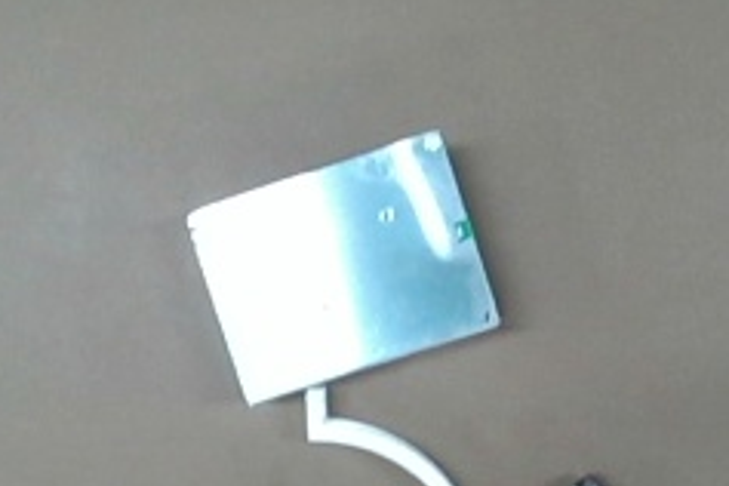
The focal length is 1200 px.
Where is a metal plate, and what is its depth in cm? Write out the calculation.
Location: (339, 272)
Opposite edges: (216, 311), (473, 226)
Size in pixels = √((473 - 216)² + (311 - 226)²) = 271 px
Real size ≈ 13.2 cm
Distance = focal length × real size / size in pixels = 1200 × 13.2 / 271 = 58.5 cm
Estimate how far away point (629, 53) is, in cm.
59.9
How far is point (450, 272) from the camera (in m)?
0.577
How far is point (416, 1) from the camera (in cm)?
60.6
